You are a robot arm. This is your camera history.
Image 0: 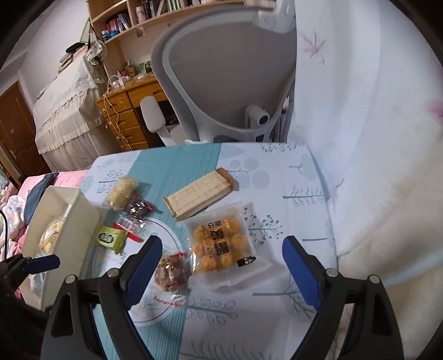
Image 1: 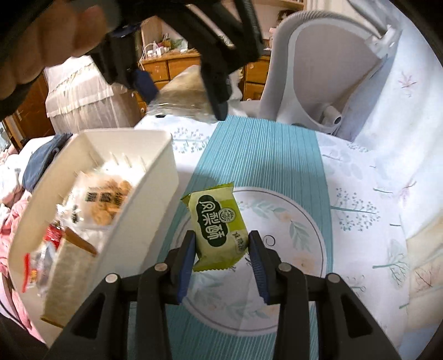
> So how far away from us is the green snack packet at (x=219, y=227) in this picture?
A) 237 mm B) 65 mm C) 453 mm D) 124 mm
D
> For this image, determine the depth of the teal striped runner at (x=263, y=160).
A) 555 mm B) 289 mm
B
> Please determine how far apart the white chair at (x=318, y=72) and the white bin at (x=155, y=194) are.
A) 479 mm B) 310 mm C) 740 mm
A
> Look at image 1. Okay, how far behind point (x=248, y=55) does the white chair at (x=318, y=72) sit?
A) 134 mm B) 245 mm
B
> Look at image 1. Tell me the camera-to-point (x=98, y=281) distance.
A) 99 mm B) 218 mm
A
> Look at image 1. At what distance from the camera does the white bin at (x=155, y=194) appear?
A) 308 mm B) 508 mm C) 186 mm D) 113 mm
C
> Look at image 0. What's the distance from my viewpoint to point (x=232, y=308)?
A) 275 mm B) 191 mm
B
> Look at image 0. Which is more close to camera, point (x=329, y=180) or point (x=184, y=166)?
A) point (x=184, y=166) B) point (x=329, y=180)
B
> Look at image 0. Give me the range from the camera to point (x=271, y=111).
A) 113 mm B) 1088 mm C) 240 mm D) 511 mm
D
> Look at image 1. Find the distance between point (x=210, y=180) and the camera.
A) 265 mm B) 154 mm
A
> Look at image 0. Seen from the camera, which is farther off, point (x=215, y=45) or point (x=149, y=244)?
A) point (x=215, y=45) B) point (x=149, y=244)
A
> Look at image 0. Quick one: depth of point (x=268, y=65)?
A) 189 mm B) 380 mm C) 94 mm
B
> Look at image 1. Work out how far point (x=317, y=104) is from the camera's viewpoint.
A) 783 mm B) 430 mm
B
